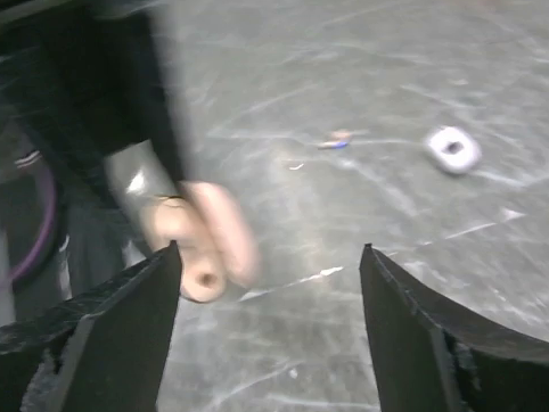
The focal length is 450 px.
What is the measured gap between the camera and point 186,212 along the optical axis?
0.21 m

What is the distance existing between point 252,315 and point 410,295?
0.37 metres

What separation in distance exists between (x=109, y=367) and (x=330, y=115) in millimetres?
475

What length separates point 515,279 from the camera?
468 mm

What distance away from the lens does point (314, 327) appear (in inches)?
17.83

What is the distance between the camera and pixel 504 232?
1.594 ft

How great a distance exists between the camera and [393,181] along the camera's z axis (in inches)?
19.91

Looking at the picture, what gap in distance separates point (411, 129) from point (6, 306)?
1.578 feet

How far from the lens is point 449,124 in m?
0.53

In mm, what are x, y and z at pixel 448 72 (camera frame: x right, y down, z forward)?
(218, -168, 554)

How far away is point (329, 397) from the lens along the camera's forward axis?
431 millimetres

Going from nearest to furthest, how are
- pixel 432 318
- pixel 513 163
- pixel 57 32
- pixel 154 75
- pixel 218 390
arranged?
pixel 432 318 → pixel 57 32 → pixel 154 75 → pixel 218 390 → pixel 513 163

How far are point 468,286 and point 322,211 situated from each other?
0.567ft

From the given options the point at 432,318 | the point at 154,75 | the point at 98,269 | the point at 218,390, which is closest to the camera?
the point at 432,318

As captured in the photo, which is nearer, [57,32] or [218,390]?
[57,32]

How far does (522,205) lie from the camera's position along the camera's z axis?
49.6 centimetres

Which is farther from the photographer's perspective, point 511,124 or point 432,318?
point 511,124

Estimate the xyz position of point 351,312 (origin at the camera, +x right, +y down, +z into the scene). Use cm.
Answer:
(7.9, 10.9, 45.8)

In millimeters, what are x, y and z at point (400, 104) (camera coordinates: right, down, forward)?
(153, -124, 539)

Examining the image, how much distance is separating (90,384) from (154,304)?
0.04 meters

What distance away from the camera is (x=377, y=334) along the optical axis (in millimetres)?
120

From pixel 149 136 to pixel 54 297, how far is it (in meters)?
0.33
